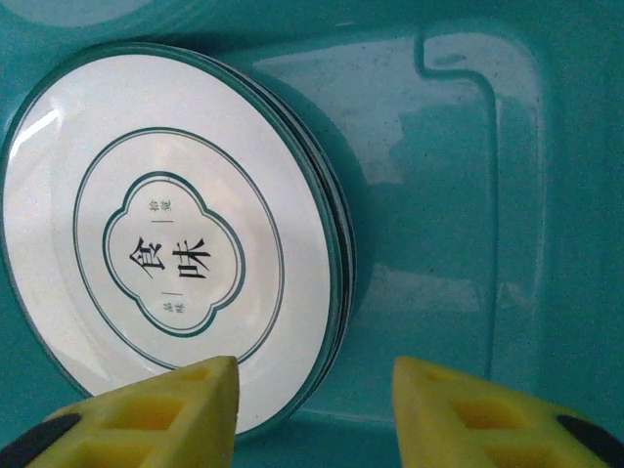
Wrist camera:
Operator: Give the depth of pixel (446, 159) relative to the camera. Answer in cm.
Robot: ~15.3 centimeters
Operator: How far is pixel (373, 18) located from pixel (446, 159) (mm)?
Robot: ~60 millimeters
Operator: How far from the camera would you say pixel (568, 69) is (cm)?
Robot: ~12.9 centimeters
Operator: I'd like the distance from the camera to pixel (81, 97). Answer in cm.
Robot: ~16.4 centimeters
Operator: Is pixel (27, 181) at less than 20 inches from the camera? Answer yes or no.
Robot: yes
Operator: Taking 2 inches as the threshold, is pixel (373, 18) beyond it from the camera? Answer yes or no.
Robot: yes
